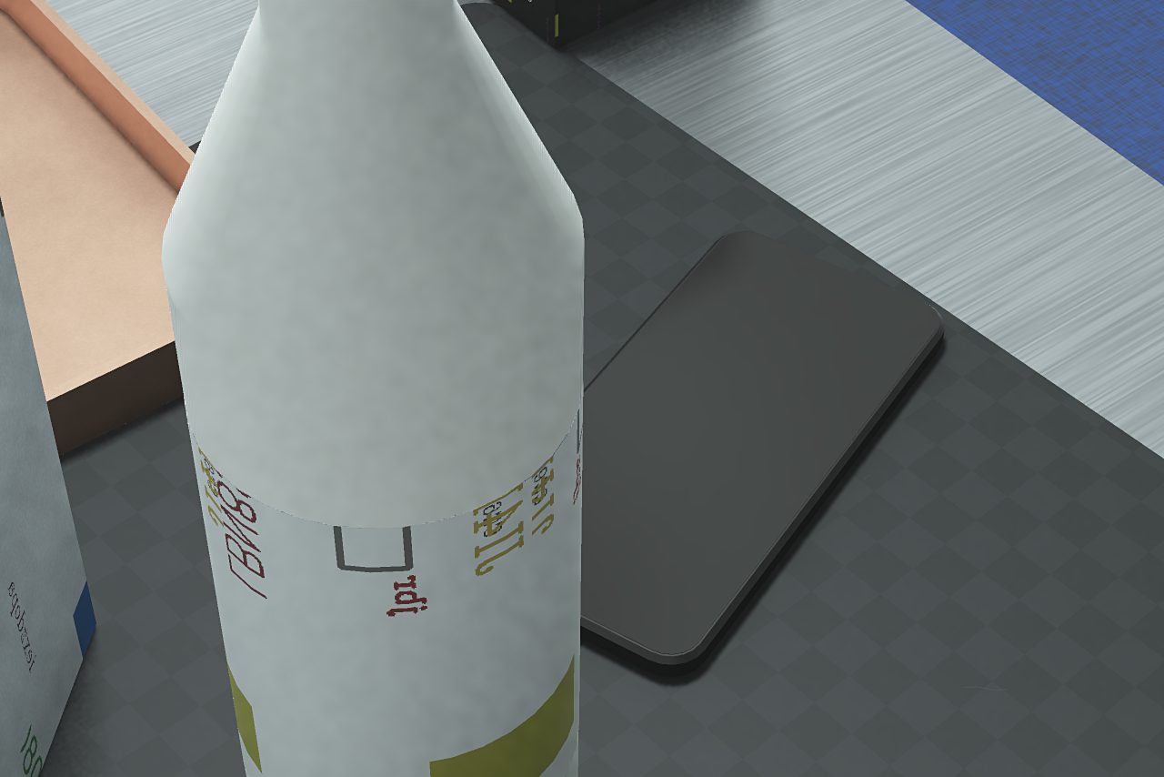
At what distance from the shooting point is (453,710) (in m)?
0.46

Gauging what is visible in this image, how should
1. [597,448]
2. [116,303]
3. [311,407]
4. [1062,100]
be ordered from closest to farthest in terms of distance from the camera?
[311,407] < [597,448] < [116,303] < [1062,100]

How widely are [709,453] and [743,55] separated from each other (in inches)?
7.34

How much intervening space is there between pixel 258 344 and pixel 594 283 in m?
0.30

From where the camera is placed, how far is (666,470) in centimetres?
62.1

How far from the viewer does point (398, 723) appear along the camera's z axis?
0.46m

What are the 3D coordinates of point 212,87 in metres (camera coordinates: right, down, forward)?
(-0.119, -0.097, 0.748)

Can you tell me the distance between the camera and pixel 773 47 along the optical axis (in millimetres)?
765

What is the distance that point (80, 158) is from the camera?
0.72 meters

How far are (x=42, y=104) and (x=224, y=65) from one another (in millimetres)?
60

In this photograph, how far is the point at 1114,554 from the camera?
613 millimetres

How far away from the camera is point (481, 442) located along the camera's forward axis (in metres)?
0.41

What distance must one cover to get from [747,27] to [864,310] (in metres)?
0.15

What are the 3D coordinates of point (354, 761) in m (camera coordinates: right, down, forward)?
(-0.046, 0.076, 0.472)

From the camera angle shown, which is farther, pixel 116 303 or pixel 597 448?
pixel 116 303

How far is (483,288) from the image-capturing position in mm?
394

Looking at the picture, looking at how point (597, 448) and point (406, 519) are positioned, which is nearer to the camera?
point (406, 519)

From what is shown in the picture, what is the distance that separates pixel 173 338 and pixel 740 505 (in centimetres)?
16.1

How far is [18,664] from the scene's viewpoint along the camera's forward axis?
53.6 cm

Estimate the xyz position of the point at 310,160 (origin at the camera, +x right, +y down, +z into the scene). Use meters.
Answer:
(-0.044, -0.037, 0.379)

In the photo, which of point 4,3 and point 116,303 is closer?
point 116,303

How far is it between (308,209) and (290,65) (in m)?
0.02

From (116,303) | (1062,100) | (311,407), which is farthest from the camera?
(1062,100)
